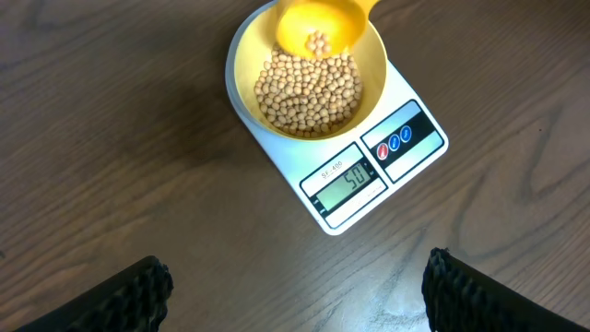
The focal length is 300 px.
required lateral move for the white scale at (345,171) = Right.
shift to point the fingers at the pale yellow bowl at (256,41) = 3.4 cm to the left; 5.6 cm up.
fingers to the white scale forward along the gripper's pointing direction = 18.1 cm.
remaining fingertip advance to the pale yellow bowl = 20.0 cm.
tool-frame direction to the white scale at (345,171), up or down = Down.
